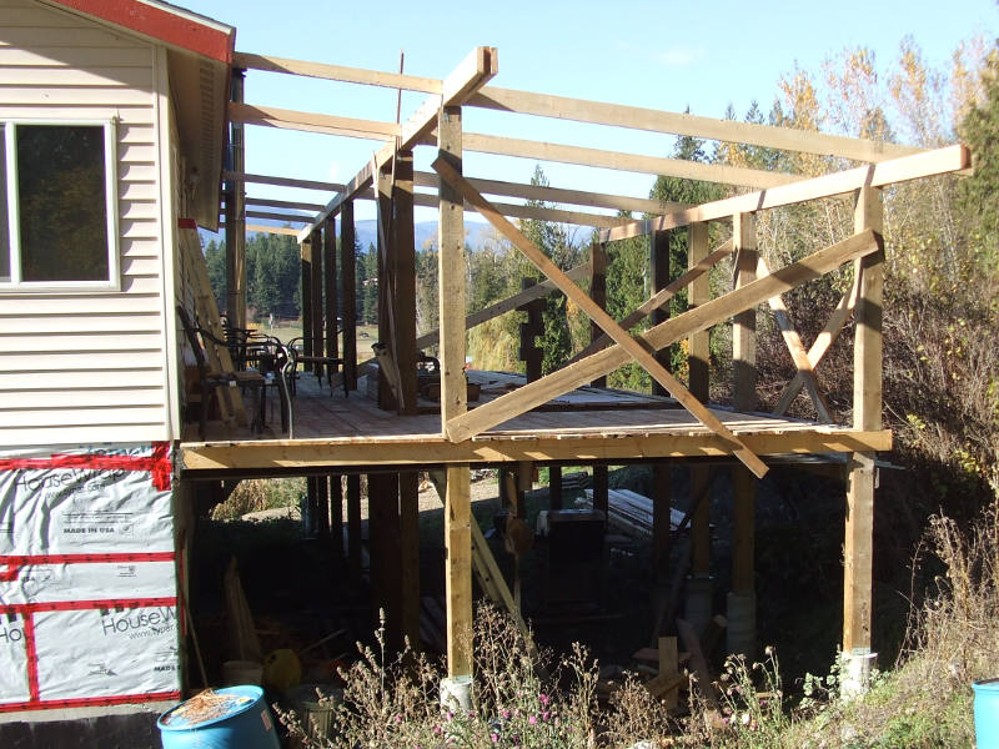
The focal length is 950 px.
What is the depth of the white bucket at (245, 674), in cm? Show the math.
Opposite edges: (222, 673), (263, 672)
Actual span ≈ 32.1 cm
Apparent span = √((263 - 222)² + (673 - 672)²) = 41 px
Depth = focal length × actual span / apparent span = 950 × 32.1 / 41 = 743.8 cm
